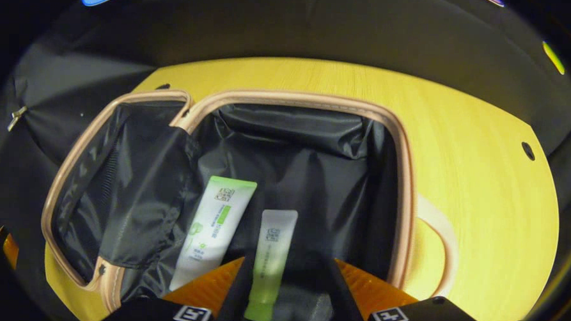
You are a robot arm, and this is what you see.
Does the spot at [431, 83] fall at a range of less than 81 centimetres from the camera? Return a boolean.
True
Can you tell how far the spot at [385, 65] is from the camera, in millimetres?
About 332 millimetres.
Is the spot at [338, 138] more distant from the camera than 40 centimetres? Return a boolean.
False
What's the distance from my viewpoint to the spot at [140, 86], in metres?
About 0.405 metres.
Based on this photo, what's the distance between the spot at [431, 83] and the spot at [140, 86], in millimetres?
About 693 millimetres.
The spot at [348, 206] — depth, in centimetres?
About 19.0 centimetres.
